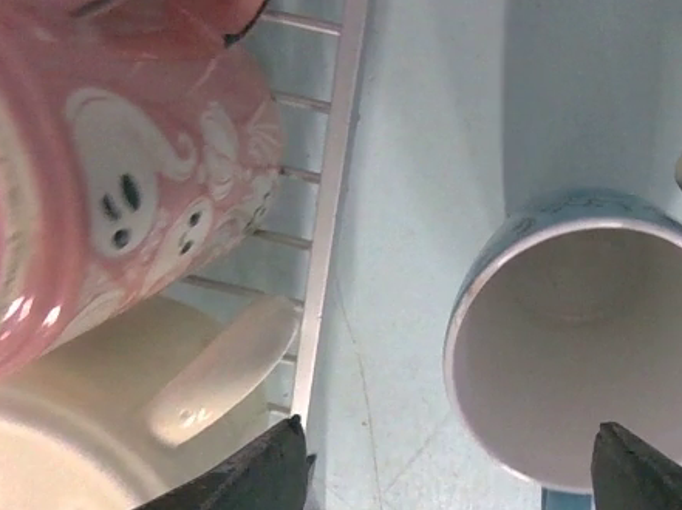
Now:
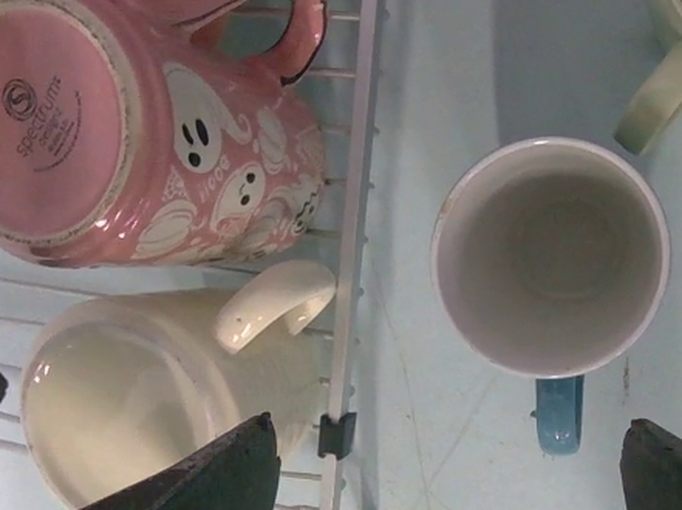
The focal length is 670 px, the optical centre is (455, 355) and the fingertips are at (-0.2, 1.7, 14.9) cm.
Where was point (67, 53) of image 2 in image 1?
out of view
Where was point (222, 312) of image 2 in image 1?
[158, 403]
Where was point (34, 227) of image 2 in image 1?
out of view
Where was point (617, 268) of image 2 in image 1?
[636, 290]
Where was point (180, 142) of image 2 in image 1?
[99, 225]
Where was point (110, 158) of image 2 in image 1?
out of view
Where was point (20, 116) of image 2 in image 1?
out of view
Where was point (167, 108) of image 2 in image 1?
[77, 182]
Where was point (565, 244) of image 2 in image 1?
[573, 258]
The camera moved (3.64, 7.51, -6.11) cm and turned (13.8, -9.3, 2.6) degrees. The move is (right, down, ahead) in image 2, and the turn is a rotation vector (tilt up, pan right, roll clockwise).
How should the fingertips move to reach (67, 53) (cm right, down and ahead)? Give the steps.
Match in image 1: out of view, so can't triangulate
Depth ≈ 19.5 cm
Right of the camera ≈ -11.5 cm
Down from the camera ≈ -8.9 cm
Offset = (right, down, depth) - fingertips = (-11.5, -8.9, 19.5) - (-0.2, 1.7, 14.9) = (-11.3, -10.6, 4.6) cm
Is that point where the fingertips would close? no
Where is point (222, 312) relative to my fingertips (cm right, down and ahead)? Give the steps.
Match in image 1: (158, 403)
Lens distortion: small
Corrected for the turn = (158, 403) rotated by (-13.8, 9.3, -2.6) degrees = (276, 575)
Disparity in y = 575 - 312 = 263 px
Pixels from centre = 575 - 355 = 220 px
Depth = (focal length · move down - pixels from centre · move ahead) / disparity = (670 · 7.51 - 220 · (-6.11)) / 263 = (5031.7 - (-1344.2)) / 263 = 6375.9 / 263 = 24.2 cm
Right of the camera = (x - centre x) · depth / focal length = (222 - 455) · 24.2 / 670 = -8.4 cm
Down from the camera = (y - centre y) · depth / focal length = (312 - 355) · 24.2 / 670 = -1.6 cm
Offset = (right, down, depth) - fingertips = (-8.4, -1.6, 24.2) - (-0.2, 1.7, 14.9) = (-8.2, -3.3, 9.3) cm
Is that point where the fingertips would close? no
